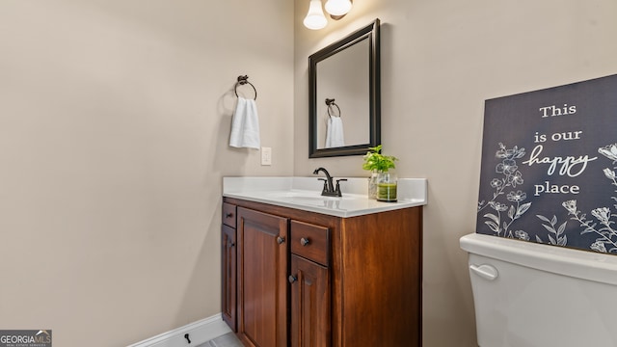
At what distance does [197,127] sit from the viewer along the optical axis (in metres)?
1.59

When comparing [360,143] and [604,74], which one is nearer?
[604,74]

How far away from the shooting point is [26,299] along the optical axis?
1.13 m

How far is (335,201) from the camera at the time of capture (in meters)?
1.20

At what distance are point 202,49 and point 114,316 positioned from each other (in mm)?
1591

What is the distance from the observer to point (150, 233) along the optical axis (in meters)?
1.43

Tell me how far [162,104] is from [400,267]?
1526 mm

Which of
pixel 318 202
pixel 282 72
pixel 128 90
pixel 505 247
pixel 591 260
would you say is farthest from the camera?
pixel 282 72

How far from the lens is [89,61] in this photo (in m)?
1.26

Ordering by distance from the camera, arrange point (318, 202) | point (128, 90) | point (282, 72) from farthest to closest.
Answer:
point (282, 72) → point (128, 90) → point (318, 202)

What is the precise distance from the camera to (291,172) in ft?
6.70

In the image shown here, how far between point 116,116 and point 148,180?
1.21 ft

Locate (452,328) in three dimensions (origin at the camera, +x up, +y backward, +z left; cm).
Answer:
(-68, -112, -63)

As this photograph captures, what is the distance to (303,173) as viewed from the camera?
1.95m

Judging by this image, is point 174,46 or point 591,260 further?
point 174,46

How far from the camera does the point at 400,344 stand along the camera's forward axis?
1.09 m

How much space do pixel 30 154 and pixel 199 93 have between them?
0.83 m

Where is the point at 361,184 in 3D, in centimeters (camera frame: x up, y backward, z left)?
(-6, -148, -31)

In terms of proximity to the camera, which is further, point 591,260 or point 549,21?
point 549,21

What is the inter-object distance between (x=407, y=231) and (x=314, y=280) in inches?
18.9

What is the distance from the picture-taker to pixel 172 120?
1506 mm

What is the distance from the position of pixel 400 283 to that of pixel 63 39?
192cm

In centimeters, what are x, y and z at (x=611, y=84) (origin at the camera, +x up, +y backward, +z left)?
(27, -78, -92)
